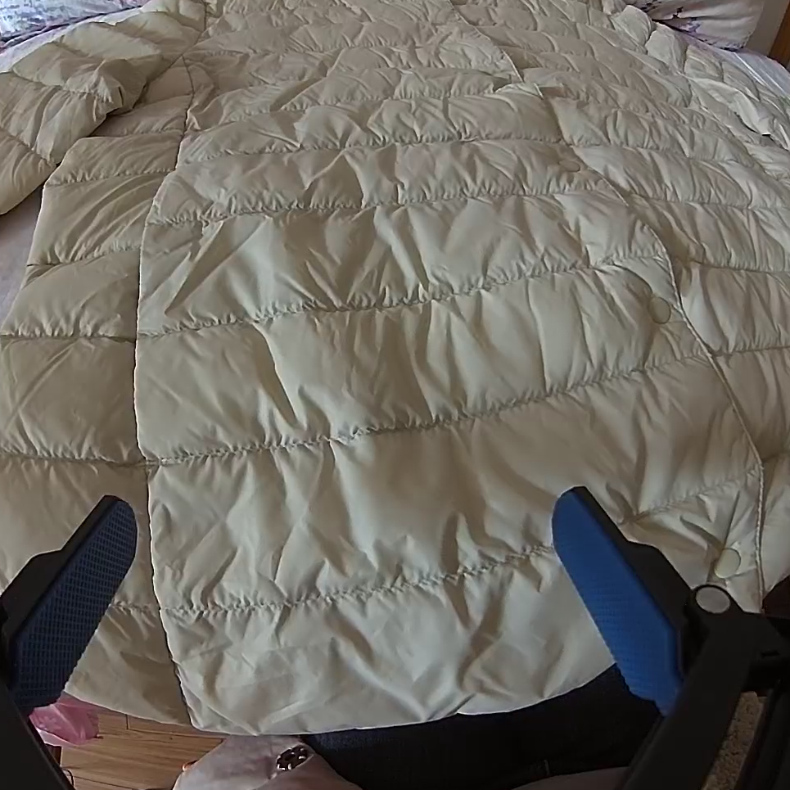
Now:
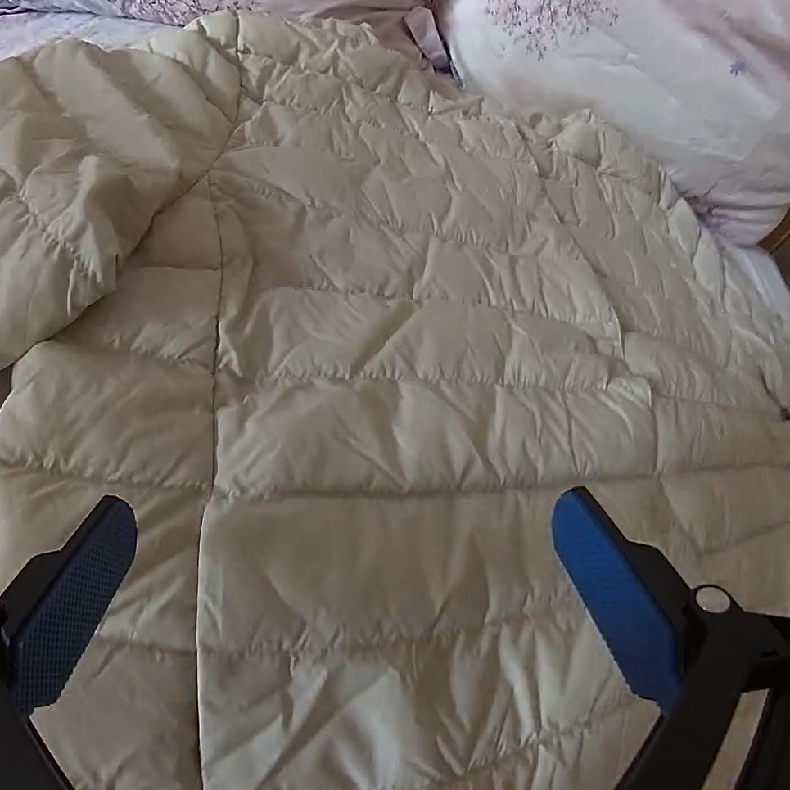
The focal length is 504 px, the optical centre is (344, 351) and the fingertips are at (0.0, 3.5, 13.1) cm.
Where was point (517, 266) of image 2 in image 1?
[418, 49]
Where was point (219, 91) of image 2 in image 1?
[190, 18]
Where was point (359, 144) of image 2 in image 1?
[293, 18]
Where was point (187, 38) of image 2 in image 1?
out of view
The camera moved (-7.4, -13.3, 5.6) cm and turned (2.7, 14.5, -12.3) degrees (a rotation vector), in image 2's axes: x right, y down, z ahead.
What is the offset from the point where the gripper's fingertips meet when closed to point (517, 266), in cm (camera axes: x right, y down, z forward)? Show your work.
Match in image 1: (418, 49)
Lens distortion: too large to triangulate
Estimated depth ≈ 24.3 cm
Right of the camera ≈ 8.8 cm
Down from the camera ≈ -4.3 cm
Offset = (right, down, depth) - fingertips = (8.8, -4.3, 24.3) - (0.0, 3.5, 13.1) = (8.8, -7.8, 11.2) cm
Between the fingers? no
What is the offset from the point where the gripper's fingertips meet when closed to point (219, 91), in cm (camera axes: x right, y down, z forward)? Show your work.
Match in image 1: (190, 18)
Lens distortion: too large to triangulate
Estimated depth ≈ 24.1 cm
Right of the camera ≈ -6.8 cm
Down from the camera ≈ -14.1 cm
Offset = (right, down, depth) - fingertips = (-6.8, -14.1, 24.1) - (0.0, 3.5, 13.1) = (-6.8, -17.6, 11.0) cm
Between the fingers? no
